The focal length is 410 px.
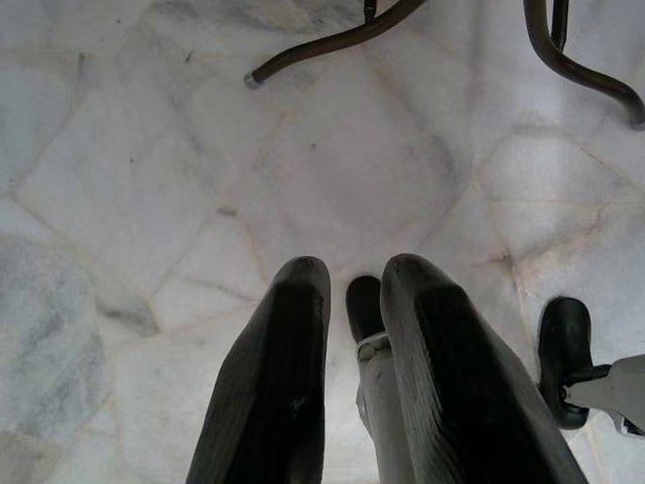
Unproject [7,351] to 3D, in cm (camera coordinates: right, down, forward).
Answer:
(-55.9, 19.3, 71.4)

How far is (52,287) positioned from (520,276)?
798 mm

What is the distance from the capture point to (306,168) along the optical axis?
693 mm

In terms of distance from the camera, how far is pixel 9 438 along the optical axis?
70.3 cm

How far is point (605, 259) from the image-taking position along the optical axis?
65.4cm

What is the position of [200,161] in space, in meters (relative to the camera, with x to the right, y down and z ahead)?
(-0.219, -0.138, 0.710)

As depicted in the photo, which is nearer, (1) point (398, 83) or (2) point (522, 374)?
(2) point (522, 374)

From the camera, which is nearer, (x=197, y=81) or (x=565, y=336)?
(x=565, y=336)

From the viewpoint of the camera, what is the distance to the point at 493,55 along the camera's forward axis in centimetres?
68.5

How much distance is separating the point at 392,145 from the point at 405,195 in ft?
0.28

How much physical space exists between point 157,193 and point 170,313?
20.9cm

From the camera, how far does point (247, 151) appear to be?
70.3 cm

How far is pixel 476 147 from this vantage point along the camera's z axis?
0.68m

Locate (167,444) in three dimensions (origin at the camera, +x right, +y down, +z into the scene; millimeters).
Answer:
(-266, 340, 683)

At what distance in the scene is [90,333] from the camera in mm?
705

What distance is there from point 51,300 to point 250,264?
0.36m

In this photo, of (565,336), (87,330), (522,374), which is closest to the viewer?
(522,374)

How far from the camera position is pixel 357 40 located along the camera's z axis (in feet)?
1.87

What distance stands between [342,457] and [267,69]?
0.64 m

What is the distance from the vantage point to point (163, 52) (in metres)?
0.73

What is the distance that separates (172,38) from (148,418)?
0.67 m

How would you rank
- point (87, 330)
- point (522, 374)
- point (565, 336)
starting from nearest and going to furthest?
point (522, 374)
point (565, 336)
point (87, 330)
